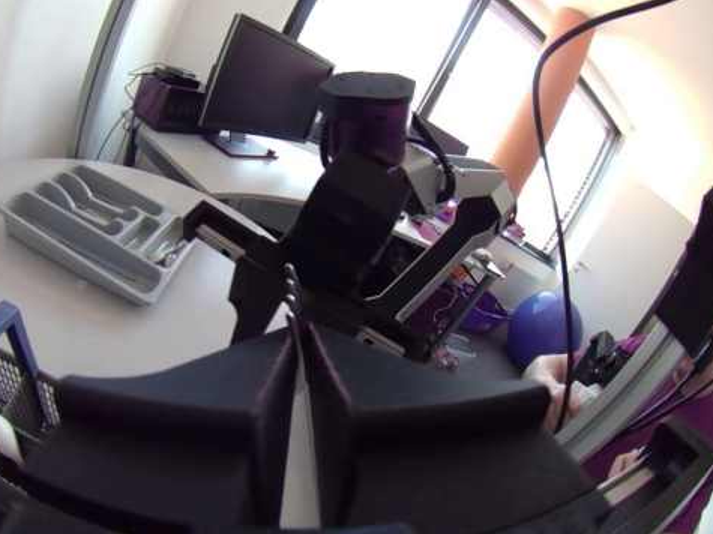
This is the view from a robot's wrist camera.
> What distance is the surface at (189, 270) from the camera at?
597 mm
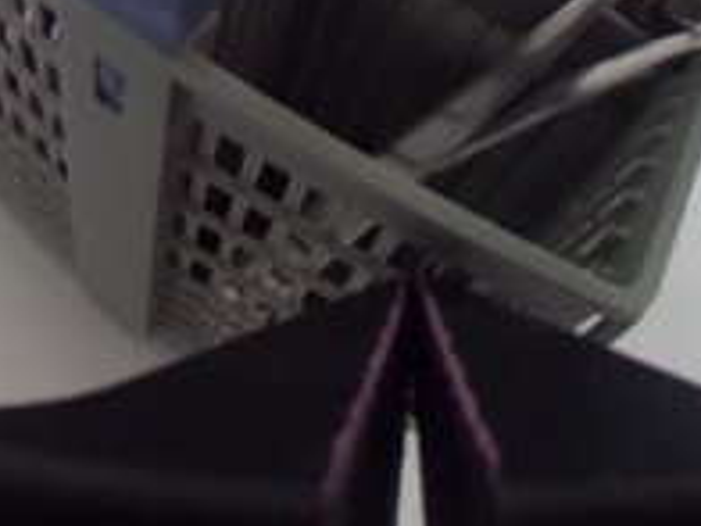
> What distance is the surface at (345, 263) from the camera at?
129 mm
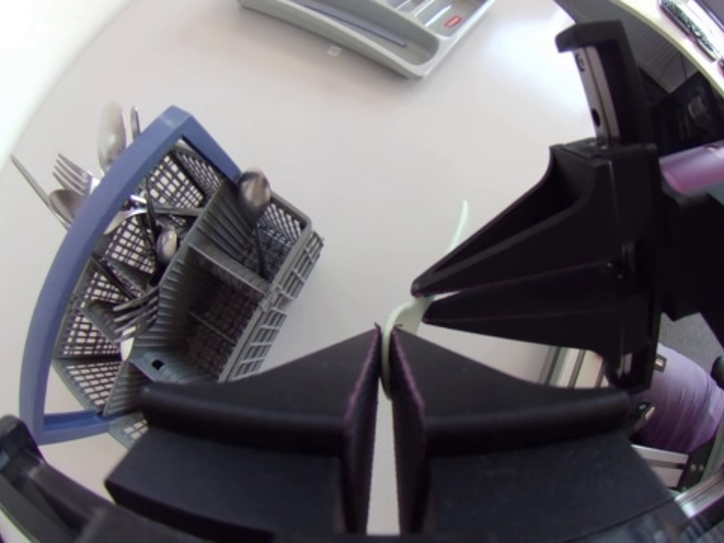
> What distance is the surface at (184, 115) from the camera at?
139 mm
